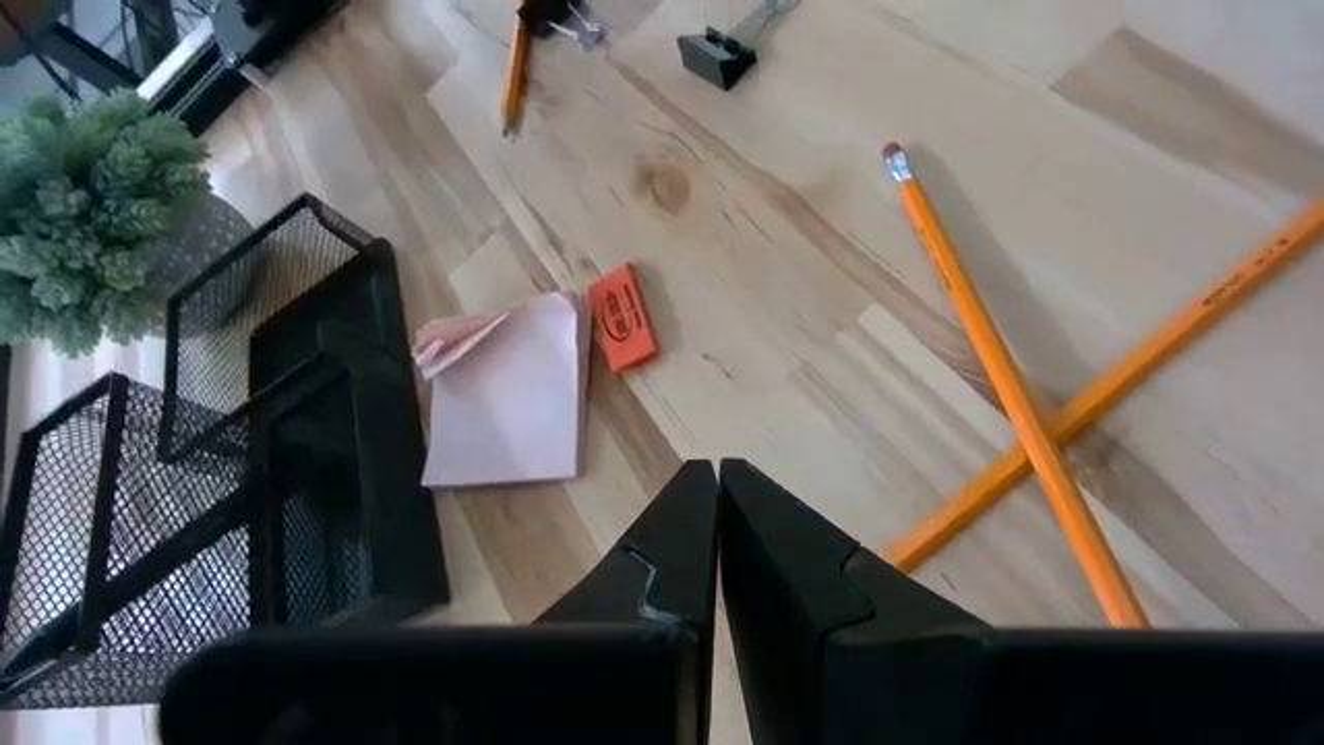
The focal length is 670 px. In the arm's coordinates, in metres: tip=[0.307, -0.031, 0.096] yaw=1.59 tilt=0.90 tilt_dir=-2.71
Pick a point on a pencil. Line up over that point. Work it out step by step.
Pencil: at (1082, 530)
Spot straight below the gripper: (874, 587)
Gap right in the image ~ 0.056 m
Gap up in the image ~ 0.009 m
Image right, in the arm's axes = (cos(yaw), sin(yaw)) = (cos(1.59), sin(1.59)) = (-0.019, 1.000)
Image up, in the arm's axes = (-sin(yaw), cos(yaw)) = (-1.000, -0.019)
Move = gap right * image right + gap up * image up = 0.056 * (-0.019, 1.000) + 0.009 * (-1.000, -0.019) = (-0.010, 0.056) m
Target = tip + move = (0.307, -0.031) + (-0.010, 0.056) = (0.297, 0.025) m
Distance to move = sqrt((-0.010)**2 + 0.056**2) = 0.057 m
Lined up before moving (within 0.02 m)? 0.057 >= 0.02, so no
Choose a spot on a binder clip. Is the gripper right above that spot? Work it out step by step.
Binder clip: at (718, 58)
Spot straight below the gripper: (874, 587)
Gap right in the image ~ -0.033 m
Gap up in the image ~ 0.223 m
Image right, in the arm's axes = (cos(yaw), sin(yaw)) = (cos(1.59), sin(1.59)) = (-0.019, 1.000)
Image up, in the arm's axes = (-sin(yaw), cos(yaw)) = (-1.000, -0.019)
Move = gap right * image right + gap up * image up = -0.033 * (-0.019, 1.000) + 0.223 * (-1.000, -0.019) = (-0.222, -0.037) m
Target = tip + move = (0.307, -0.031) + (-0.222, -0.037) = (0.085, -0.068) m
Distance to move = sqrt((-0.222)**2 + (-0.037)**2) = 0.225 m
Lined up (within 0.02 m)? 0.225 >= 0.02, so no
